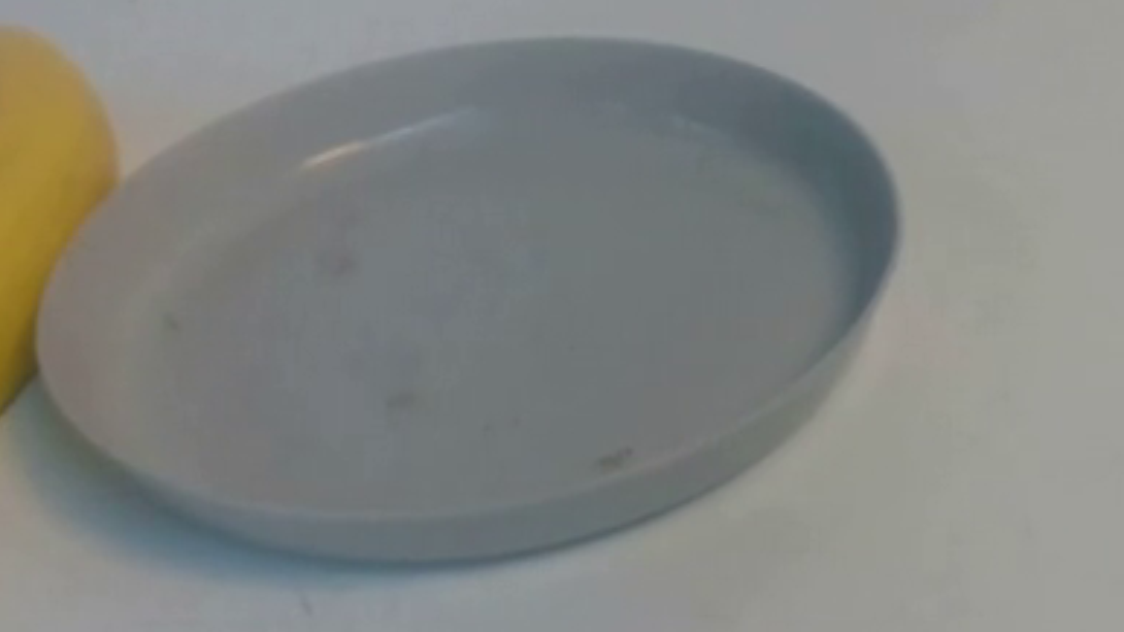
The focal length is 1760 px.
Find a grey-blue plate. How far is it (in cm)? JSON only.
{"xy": [461, 292], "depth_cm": 41.8}
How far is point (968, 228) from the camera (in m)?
0.42
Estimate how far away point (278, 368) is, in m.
0.40
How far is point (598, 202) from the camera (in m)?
0.44
